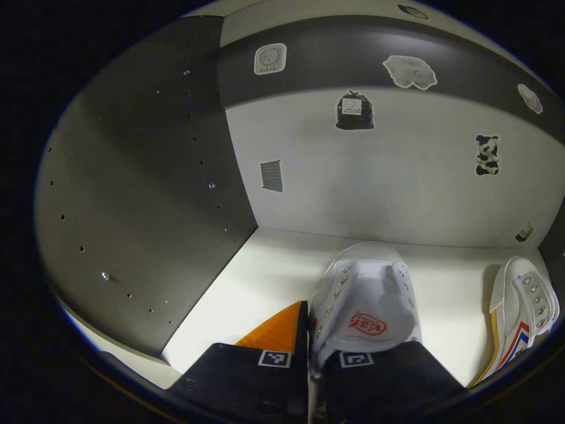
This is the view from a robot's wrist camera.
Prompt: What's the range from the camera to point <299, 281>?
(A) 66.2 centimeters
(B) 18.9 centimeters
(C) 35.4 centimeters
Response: B

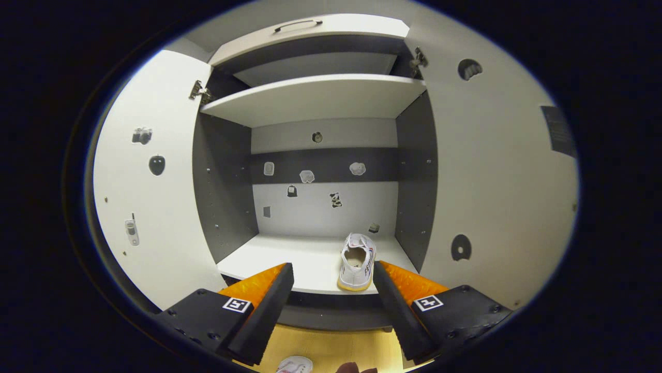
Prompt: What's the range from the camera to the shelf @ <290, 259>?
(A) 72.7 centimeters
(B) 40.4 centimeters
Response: B

